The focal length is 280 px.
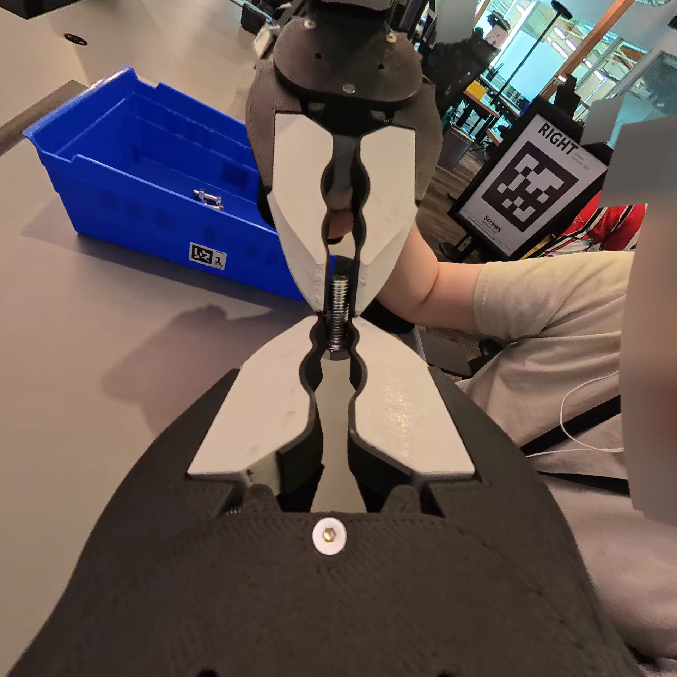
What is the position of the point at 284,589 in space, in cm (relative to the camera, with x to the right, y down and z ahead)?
(-0.8, 3.9, 4.4)

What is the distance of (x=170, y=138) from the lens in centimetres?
40.0

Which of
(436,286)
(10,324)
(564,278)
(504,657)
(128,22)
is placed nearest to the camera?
(504,657)

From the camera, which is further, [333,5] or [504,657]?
[333,5]

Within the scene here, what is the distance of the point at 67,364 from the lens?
0.802ft

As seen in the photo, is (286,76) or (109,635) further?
(286,76)

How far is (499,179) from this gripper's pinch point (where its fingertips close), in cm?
84.7

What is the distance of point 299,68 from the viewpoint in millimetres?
131

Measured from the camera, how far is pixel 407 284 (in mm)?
400

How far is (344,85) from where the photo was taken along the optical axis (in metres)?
0.13

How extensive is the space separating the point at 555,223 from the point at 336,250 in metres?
0.60

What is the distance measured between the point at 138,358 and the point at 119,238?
14.5cm

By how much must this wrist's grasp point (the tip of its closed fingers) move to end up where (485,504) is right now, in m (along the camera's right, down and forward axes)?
(0.030, 0.043, -0.086)

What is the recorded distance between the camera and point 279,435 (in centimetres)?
7.2

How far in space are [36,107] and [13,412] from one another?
0.43 meters

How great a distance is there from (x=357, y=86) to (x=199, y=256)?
0.877ft

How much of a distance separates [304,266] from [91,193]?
28.5cm

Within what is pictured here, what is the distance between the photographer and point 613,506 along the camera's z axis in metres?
0.28

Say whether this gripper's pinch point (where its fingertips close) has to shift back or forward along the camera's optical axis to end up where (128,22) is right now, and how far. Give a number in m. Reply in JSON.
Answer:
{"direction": "forward", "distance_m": 0.543}

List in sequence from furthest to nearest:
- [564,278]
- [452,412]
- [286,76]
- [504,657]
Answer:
1. [564,278]
2. [286,76]
3. [452,412]
4. [504,657]

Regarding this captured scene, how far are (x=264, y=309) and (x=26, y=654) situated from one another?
0.35 meters

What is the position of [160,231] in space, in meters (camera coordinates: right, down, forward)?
(-0.191, -0.115, 0.305)

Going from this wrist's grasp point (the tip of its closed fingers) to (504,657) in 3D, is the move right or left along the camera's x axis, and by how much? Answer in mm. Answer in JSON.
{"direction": "right", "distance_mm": 23}

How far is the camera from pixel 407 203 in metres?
0.12

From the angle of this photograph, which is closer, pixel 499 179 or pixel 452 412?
pixel 452 412

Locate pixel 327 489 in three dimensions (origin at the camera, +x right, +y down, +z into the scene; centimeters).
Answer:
(-1.1, 15.3, 28.8)

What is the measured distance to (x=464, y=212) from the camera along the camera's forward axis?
2.765ft
